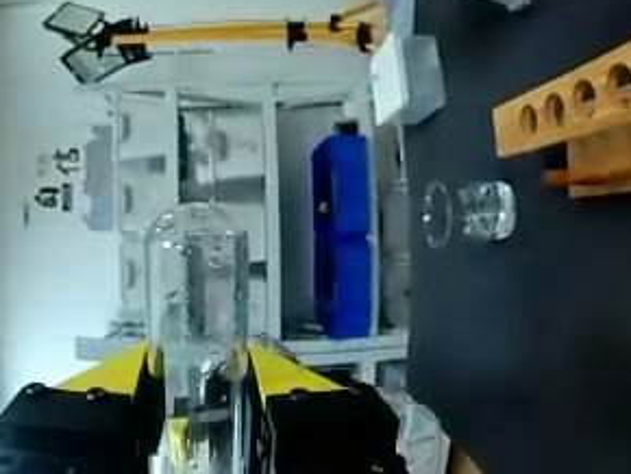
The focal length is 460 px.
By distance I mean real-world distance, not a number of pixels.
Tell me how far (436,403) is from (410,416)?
4.808 ft

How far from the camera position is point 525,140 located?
10.83 inches

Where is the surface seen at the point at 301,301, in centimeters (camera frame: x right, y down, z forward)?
(-6.9, 34.3, 245.8)

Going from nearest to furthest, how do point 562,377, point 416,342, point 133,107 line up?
point 562,377 < point 416,342 < point 133,107

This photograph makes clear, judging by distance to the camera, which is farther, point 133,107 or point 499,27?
point 133,107

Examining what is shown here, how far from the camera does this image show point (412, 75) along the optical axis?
0.572 metres

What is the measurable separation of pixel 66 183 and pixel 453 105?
231.0 cm

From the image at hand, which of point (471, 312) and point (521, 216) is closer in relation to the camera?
point (521, 216)

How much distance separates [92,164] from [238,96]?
895 mm

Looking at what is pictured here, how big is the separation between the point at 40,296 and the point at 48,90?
1226 millimetres

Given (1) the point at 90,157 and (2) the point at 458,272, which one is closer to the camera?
(2) the point at 458,272

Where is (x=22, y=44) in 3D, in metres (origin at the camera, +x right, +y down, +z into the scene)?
(-1.742, -1.167, 2.196)

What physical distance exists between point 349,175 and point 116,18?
1659 mm

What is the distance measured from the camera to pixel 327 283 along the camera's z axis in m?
2.242

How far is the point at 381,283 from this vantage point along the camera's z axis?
2201mm

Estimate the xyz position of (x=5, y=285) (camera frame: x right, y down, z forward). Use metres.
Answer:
(-1.775, 0.339, 2.233)

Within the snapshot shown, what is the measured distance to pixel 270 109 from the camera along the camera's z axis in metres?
1.878

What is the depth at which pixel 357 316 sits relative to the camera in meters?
1.904

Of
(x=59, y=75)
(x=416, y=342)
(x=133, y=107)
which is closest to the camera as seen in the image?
(x=416, y=342)

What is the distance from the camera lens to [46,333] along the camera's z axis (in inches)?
89.66

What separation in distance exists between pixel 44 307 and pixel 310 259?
1.529 m

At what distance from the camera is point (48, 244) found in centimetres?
226.4

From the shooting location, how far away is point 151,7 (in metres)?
2.270
